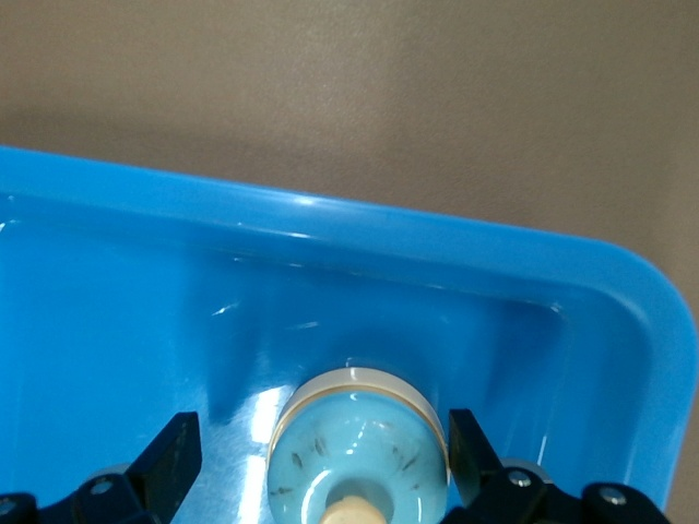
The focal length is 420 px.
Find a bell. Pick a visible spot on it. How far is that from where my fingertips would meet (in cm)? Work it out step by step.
Where the fingertips would meet: pixel (323, 417), depth ≈ 16.4 cm
Bell: pixel (359, 447), depth ≈ 11.8 cm
Forward = object depth − fingertip depth = 11.8 − 16.4 = -4.6 cm
Right of the fingertips ≈ 1.3 cm
Down from the fingertips ≈ -0.8 cm
Straight-line distance = √(forward² + right² + down²) = √((-4.6)² + 1.3² + (-0.8)²) = 4.8 cm
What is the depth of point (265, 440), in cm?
16.2
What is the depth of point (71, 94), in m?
0.154
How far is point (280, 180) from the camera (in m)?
0.153
